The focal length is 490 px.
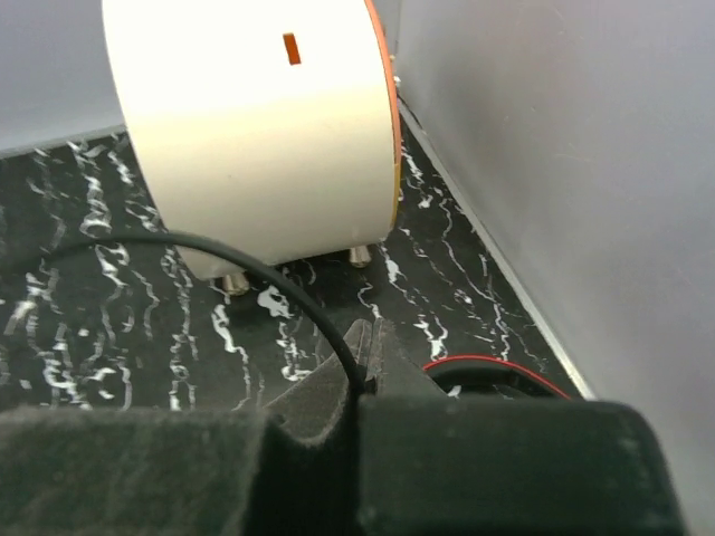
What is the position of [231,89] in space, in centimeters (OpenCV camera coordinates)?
(-7.7, -11.0, 30.6)

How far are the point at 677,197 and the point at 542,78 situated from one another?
0.16 m

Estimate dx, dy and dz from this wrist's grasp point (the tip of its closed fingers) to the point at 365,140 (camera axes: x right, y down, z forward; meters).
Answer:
(0.002, -0.107, 0.183)

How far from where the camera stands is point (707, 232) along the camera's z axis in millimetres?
308

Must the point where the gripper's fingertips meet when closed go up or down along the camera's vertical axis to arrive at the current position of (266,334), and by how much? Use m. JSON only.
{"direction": "down", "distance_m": 0.044}

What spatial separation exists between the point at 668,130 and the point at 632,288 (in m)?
0.13

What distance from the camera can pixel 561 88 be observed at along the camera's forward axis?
398 millimetres

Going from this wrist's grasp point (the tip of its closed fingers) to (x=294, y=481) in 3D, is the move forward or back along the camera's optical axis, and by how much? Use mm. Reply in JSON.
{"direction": "back", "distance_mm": 103}

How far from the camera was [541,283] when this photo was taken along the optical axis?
497 mm

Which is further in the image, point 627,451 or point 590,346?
point 590,346

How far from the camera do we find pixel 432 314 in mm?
486

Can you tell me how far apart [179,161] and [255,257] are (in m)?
0.11

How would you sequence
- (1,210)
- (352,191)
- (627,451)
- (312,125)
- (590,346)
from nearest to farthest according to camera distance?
(627,451), (312,125), (352,191), (590,346), (1,210)

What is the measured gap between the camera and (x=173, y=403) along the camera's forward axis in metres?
0.43

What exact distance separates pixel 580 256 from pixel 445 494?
1.480 ft

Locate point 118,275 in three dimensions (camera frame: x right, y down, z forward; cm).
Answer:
(-23.5, 0.7, 50.0)

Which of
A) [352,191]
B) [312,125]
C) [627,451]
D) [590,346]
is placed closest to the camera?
[627,451]

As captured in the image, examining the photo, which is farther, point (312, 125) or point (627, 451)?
point (312, 125)

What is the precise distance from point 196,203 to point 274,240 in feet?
0.24

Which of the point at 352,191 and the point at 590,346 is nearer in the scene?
the point at 352,191

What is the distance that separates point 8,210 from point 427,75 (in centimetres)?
49.9

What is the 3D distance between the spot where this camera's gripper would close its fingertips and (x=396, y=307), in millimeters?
343

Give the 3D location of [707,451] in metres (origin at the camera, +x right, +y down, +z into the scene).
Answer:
(0.276, 0.145, 0.355)

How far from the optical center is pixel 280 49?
1.023 feet

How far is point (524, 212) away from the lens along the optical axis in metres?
0.49

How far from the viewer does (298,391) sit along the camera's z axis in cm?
8.9

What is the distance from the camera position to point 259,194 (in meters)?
0.34
